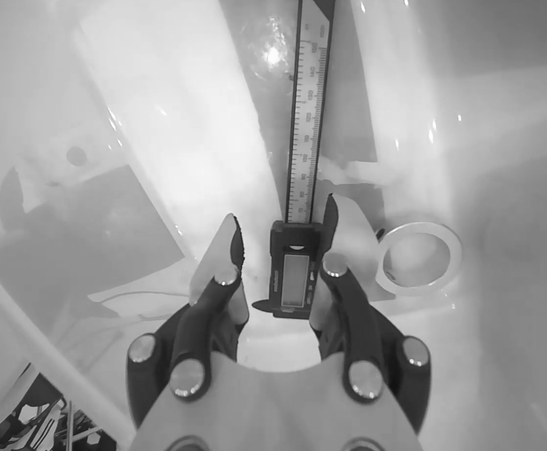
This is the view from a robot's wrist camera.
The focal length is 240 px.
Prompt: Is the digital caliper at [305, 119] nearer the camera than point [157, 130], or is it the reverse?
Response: The digital caliper at [305, 119], I think.

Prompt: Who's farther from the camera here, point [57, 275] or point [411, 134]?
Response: Point [57, 275] is more distant.

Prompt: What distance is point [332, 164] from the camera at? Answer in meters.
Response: I'd estimate 0.127 meters.

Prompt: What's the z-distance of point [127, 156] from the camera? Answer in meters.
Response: I'd estimate 0.148 meters.

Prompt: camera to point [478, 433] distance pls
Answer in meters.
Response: Approximately 0.209 meters.

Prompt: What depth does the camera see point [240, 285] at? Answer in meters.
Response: Approximately 0.086 meters.

